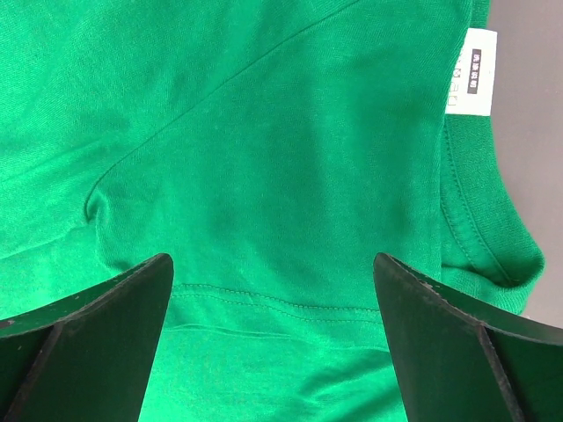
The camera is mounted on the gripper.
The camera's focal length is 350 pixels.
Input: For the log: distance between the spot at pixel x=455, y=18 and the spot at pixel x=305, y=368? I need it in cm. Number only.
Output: 17.7
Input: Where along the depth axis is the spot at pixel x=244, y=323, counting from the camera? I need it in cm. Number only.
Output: 18.4
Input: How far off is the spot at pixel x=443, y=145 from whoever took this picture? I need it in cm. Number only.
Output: 14.2
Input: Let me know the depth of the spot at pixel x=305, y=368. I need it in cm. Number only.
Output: 19.1
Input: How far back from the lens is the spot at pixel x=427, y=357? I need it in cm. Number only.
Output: 9.7
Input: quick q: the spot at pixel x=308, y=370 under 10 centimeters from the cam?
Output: No.
